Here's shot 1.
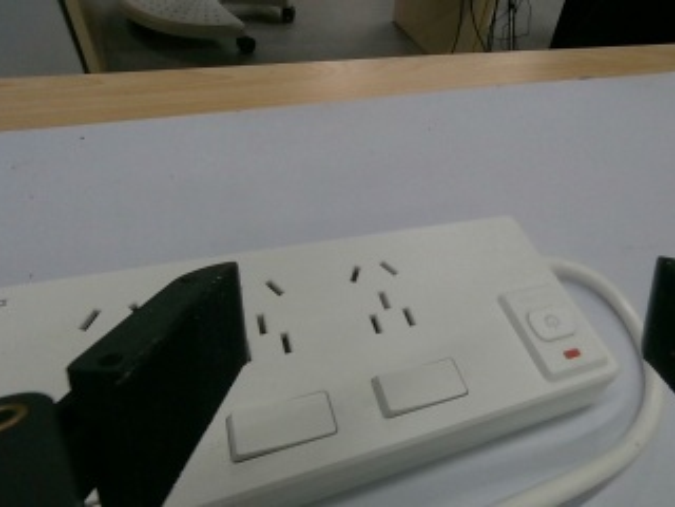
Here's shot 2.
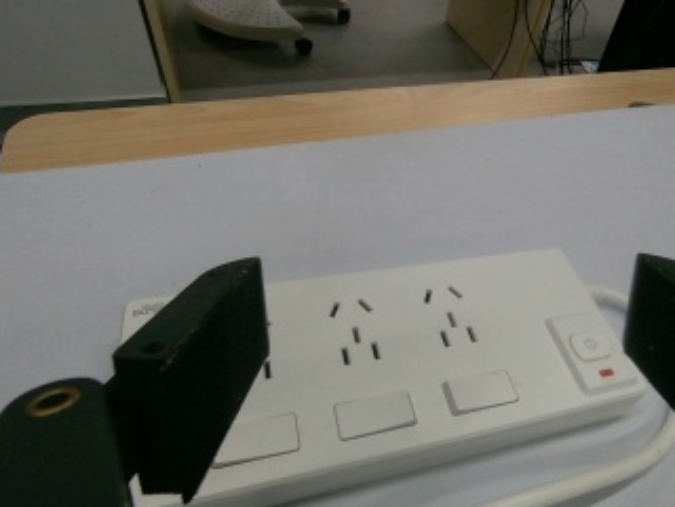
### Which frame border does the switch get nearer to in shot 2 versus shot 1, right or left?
right

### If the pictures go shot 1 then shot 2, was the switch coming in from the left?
yes

